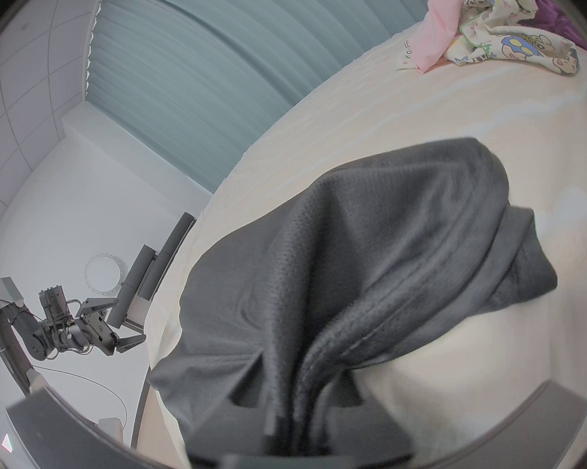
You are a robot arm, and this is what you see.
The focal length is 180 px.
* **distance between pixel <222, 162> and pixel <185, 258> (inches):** 68.9
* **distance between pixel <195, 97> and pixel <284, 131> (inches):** 59.7
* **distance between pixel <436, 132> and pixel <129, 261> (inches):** 100.5
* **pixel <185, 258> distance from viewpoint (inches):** 21.7
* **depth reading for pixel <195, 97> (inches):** 53.0
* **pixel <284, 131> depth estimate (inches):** 22.2
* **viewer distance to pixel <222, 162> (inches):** 77.5
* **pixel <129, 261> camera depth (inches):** 64.7
